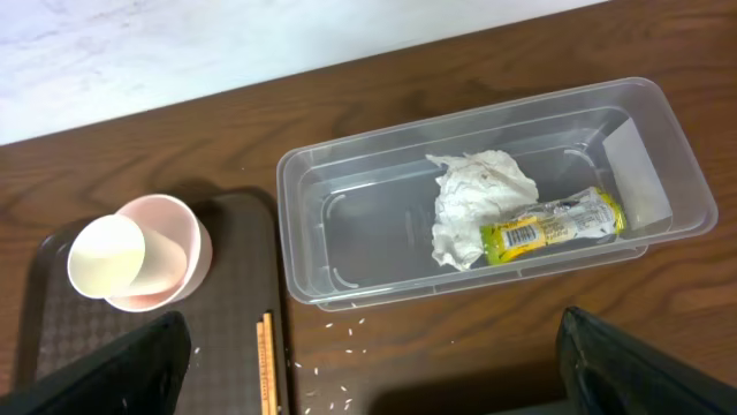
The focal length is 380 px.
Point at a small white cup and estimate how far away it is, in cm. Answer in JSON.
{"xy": [127, 261], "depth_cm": 33.8}
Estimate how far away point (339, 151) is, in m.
0.335
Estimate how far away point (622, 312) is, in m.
0.343
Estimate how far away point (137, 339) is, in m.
0.076
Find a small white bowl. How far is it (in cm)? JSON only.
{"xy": [159, 212], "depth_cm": 40.0}
